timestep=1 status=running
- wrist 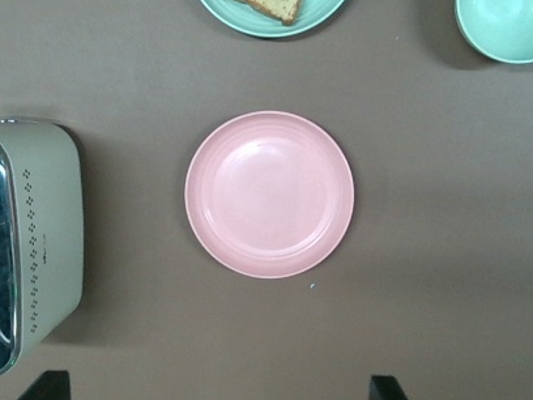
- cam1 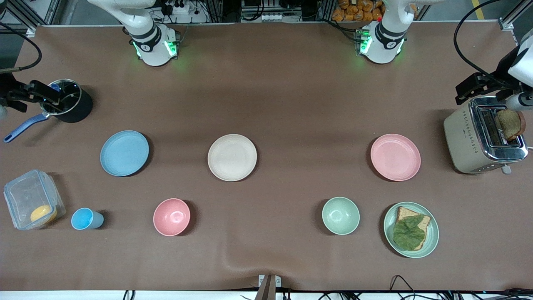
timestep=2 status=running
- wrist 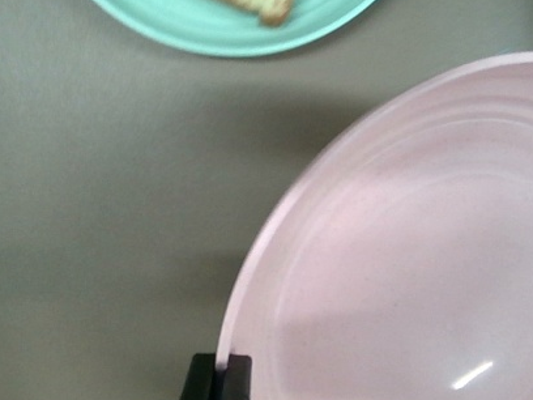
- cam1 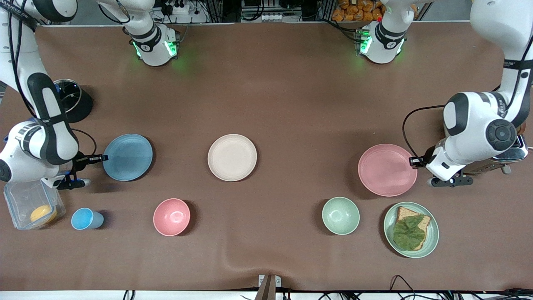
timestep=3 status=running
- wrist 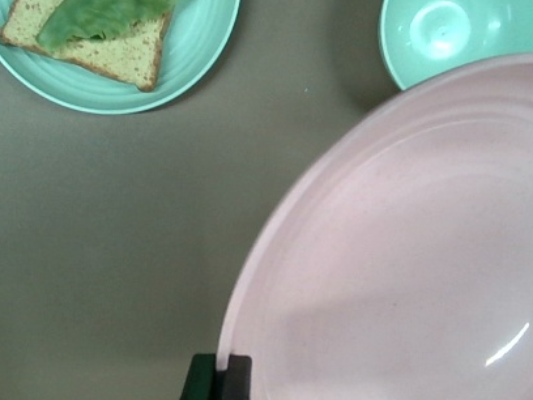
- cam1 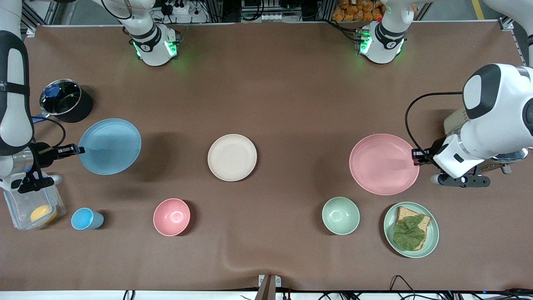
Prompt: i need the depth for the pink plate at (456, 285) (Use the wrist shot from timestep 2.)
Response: 18.4 cm.

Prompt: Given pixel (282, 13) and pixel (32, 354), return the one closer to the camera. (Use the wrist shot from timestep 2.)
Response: Pixel (282, 13).

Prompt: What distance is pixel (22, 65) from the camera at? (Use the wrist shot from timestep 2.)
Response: 26.8 cm.

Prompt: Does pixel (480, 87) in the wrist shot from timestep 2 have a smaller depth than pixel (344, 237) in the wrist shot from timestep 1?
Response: Yes.

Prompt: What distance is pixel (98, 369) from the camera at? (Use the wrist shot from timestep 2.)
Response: 30.6 cm.

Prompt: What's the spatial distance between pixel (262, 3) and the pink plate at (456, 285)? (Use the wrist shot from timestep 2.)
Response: 15.7 cm.

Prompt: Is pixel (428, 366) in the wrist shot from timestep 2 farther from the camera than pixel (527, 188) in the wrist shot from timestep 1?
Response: No.

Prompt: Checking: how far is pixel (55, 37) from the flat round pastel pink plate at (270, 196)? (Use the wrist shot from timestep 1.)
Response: 32.2 cm.

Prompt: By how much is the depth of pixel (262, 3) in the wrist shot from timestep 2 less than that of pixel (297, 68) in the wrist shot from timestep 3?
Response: 16.5 cm.

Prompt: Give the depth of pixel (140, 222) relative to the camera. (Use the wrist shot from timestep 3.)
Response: 42.4 cm.

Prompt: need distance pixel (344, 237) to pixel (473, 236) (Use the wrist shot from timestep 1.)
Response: 15.5 cm.

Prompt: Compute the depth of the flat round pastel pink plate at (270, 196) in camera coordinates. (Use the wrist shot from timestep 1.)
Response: 61.6 cm.

